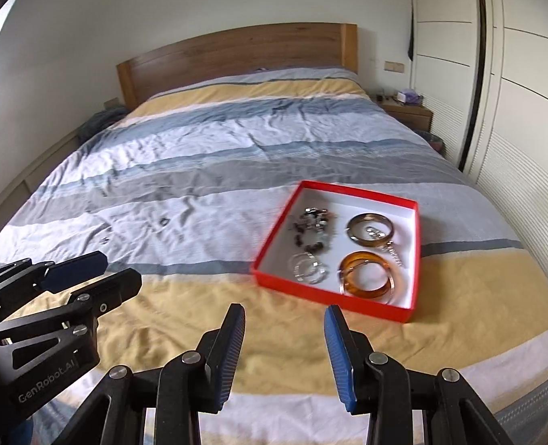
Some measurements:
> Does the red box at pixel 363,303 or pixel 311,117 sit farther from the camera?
I'd go with pixel 311,117.
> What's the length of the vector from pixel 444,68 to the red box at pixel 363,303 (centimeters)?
174.5 centimeters
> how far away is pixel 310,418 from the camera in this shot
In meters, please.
Its depth is about 0.182 meters.
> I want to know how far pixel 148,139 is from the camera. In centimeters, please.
Estimated at 93.7 centimeters.
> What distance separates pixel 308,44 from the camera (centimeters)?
144.6 centimeters or so.
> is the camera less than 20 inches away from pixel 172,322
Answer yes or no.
yes
